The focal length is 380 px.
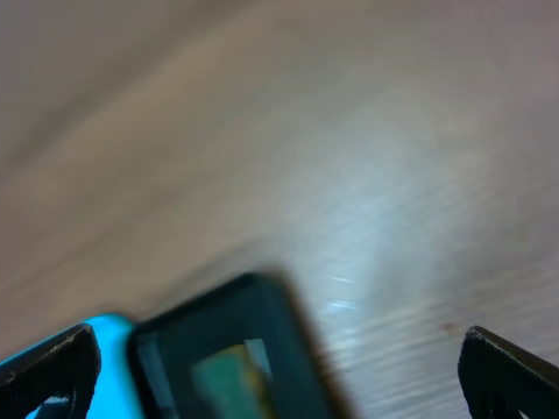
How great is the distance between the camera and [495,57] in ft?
1.006

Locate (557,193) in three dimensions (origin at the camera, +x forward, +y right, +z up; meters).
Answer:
(0.289, 0.213, 0.012)

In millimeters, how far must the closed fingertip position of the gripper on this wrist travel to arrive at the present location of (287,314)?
266

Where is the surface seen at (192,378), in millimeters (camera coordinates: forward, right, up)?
(376, -87, -169)

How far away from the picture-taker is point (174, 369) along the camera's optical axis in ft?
1.260

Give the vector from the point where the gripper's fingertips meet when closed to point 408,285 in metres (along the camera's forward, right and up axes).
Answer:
(0.225, 0.110, -0.030)

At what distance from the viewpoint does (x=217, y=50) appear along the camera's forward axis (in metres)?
0.391

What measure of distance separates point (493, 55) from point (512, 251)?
0.161 metres

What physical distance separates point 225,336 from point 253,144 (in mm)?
190

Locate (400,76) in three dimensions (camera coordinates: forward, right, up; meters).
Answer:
(0.331, 0.106, 0.117)

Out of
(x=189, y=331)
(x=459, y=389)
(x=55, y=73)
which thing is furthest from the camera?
(x=55, y=73)

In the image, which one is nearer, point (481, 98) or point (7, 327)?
point (481, 98)

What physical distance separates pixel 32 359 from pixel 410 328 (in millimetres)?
300

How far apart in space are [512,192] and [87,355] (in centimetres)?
31.5

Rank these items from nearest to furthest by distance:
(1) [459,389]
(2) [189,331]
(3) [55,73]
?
(1) [459,389] < (2) [189,331] < (3) [55,73]

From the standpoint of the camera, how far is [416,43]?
0.328 metres

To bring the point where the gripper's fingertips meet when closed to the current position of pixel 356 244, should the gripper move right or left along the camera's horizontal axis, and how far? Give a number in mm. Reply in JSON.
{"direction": "right", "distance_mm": 69}

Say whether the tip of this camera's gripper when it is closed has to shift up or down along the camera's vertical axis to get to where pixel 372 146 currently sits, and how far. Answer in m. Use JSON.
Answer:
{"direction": "up", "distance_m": 0.091}

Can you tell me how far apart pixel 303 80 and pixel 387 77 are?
0.077 meters

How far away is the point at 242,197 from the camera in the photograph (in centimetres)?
37.4

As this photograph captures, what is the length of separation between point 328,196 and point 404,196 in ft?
0.216

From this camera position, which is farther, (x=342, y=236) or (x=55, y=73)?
(x=55, y=73)

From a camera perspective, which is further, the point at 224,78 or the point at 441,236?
the point at 224,78

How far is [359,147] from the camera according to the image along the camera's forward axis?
1.113ft

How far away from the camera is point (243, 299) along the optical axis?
1.198ft

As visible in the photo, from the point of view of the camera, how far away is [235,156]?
0.379 meters

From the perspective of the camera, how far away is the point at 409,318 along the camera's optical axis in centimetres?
31.8
